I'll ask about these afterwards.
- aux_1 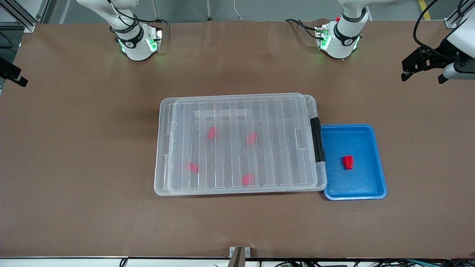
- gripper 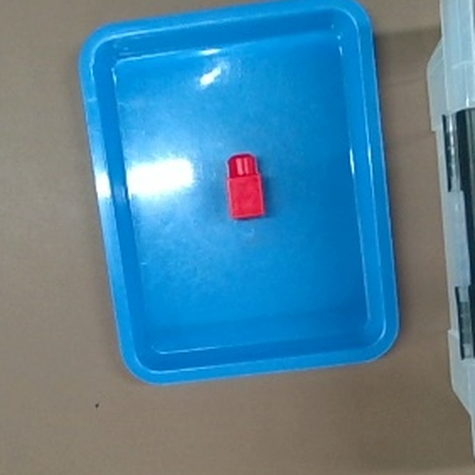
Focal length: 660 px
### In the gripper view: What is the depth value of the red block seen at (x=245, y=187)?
592 millimeters

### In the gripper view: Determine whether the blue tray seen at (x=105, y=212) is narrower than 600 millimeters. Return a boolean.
True

